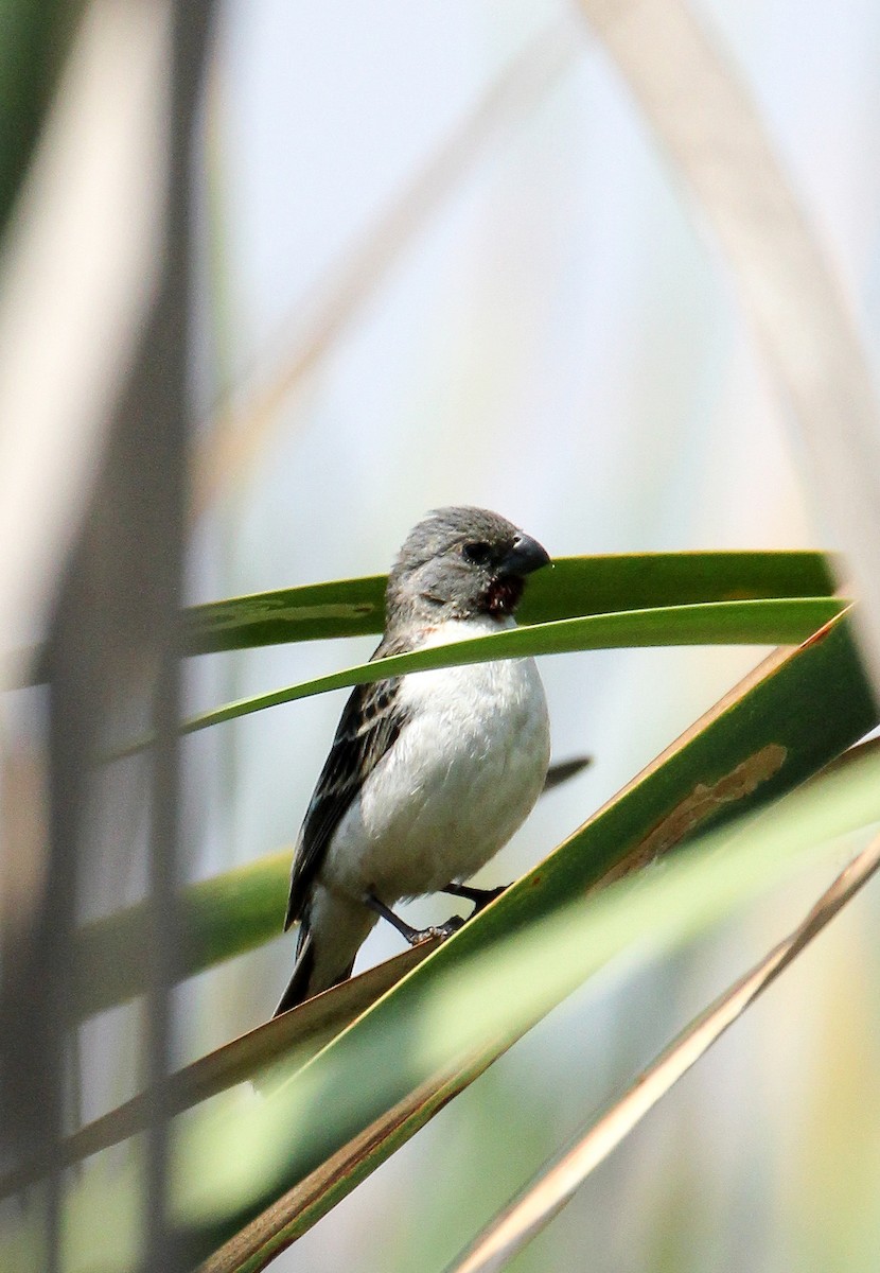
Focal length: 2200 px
How wide is the bird perched on leaf where the fingers would close on it?
Answer: 1.5 inches
Give me the range from the camera to the bird perched on leaf.
Answer: 15.0 inches
Estimate the actual length of the bird perched on leaf.
Answer: 3.8 inches
